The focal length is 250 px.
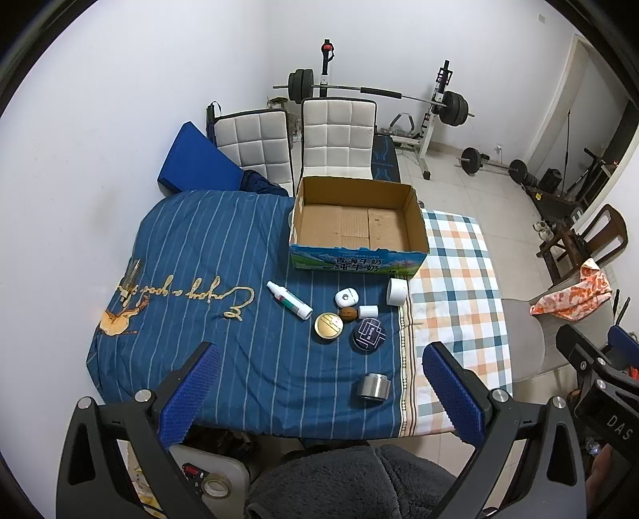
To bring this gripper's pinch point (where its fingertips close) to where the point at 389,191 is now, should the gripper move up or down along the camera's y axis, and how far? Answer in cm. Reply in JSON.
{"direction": "up", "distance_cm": 25.2}

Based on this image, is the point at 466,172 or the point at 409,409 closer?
the point at 409,409

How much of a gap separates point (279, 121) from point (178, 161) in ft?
1.59

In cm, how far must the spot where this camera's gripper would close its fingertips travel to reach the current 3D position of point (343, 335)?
41.6

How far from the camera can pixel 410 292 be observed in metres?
0.58

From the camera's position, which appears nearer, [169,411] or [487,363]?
[169,411]

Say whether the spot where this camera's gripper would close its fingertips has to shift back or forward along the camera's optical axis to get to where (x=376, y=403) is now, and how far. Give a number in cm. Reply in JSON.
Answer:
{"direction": "forward", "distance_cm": 30.7}

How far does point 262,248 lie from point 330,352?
1.027 feet

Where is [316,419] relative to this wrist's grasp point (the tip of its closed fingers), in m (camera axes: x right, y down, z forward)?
(-0.010, 0.267, 0.294)

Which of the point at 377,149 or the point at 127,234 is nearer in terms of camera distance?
the point at 127,234

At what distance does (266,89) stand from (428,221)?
1760 mm

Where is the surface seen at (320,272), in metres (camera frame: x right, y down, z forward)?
(-0.005, 0.013, 0.605)

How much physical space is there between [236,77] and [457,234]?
1.38 meters

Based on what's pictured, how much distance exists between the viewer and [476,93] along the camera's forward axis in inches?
58.89

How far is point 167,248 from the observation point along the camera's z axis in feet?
1.98

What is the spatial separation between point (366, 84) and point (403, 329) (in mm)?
2043

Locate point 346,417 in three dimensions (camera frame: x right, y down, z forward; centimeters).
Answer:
(4.8, 29.5, 42.2)

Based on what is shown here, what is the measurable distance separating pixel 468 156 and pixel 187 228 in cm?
239.4

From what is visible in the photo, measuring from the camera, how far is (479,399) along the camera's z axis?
0.07 meters

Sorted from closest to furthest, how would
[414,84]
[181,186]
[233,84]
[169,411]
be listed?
[169,411] → [181,186] → [233,84] → [414,84]

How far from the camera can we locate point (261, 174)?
3.776 feet

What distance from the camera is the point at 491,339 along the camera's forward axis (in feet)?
1.70

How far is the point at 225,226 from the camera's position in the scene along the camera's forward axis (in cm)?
66.3

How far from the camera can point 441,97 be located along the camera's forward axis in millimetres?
1477

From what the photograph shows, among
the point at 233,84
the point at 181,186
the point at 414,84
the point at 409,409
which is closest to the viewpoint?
the point at 409,409

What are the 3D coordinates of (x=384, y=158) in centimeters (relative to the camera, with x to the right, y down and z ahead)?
(48.9, -85.8, 177.6)

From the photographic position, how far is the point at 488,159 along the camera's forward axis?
203.4 centimetres
